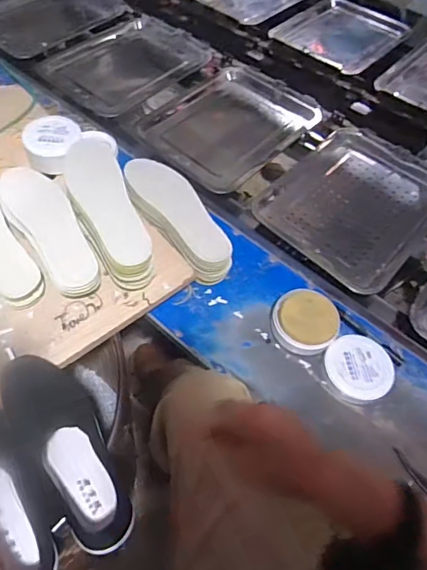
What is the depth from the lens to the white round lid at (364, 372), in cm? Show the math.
Edge pixels: (324, 368), (394, 368)
Actual size across the view: about 11.0 cm
Size in the image = 394 - 324 = 70 px
Focal length: about 450 px
Distance from the camera = focal length * actual size / size in the image = 450 * 11.0 / 70 = 70.7 cm
